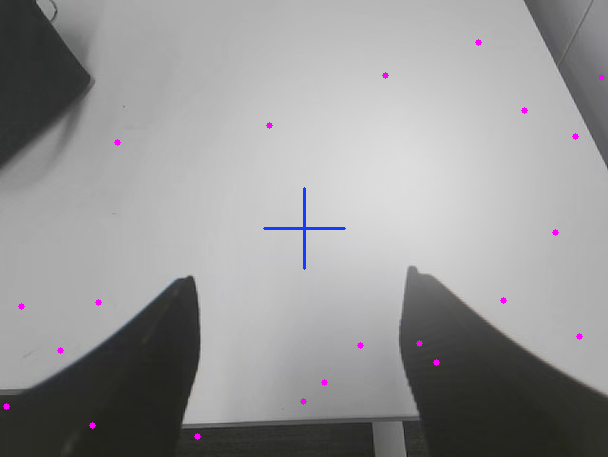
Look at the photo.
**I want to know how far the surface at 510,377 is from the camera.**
75 millimeters.

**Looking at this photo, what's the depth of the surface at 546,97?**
475 millimeters.

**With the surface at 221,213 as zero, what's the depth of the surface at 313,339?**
-61 millimeters.

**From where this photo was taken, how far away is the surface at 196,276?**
365 millimeters.

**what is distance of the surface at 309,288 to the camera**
359 millimeters.

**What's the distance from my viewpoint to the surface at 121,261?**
373 millimeters.

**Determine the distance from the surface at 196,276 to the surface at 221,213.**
60 millimeters.

